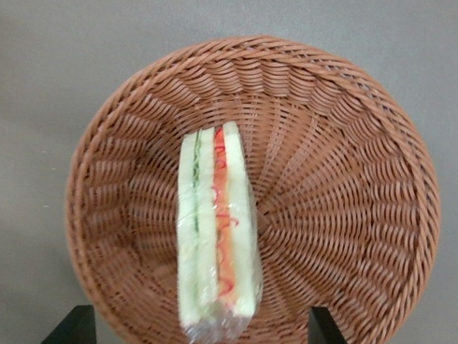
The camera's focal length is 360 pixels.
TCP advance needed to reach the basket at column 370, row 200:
6.0 inches.
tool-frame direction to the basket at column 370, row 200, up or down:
Up.
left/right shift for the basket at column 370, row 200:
5.2 inches right.
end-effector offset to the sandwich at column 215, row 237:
0.1 inches right / 0.5 inches up / 3.1 inches forward.
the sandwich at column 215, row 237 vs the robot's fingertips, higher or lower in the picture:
Higher.
